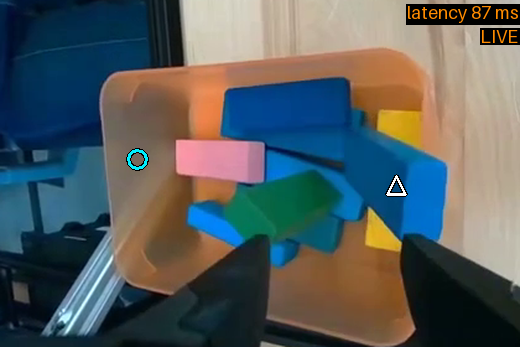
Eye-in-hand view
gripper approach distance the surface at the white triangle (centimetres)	3.5
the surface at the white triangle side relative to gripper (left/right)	right
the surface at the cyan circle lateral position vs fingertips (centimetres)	left: 11.4
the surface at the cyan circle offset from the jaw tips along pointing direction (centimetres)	14.4
